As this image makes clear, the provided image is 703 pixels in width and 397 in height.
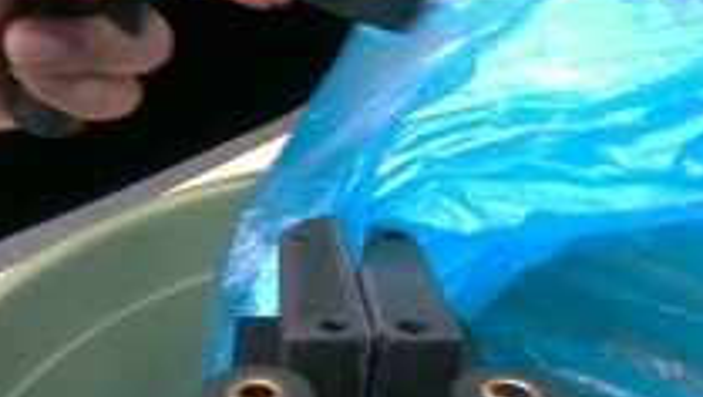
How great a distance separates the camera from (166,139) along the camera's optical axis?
4.521 ft

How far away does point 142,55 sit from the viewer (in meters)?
0.221

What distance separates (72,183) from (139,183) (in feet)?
0.434

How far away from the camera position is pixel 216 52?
4.432 feet

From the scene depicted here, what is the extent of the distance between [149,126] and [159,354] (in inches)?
45.66

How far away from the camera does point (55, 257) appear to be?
224 mm

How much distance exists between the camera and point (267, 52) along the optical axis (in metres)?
1.410

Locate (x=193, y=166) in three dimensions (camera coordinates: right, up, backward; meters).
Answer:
(-0.317, 0.063, -1.442)

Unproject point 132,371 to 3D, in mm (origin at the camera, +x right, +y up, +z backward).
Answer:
(-75, -59, -239)

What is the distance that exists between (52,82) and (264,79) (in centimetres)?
124.2

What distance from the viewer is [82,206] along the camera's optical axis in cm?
134.7

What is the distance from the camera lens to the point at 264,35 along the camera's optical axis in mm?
1391

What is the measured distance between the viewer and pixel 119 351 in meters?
0.237

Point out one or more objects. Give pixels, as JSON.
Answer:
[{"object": "blue bag", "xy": [647, 146]}]
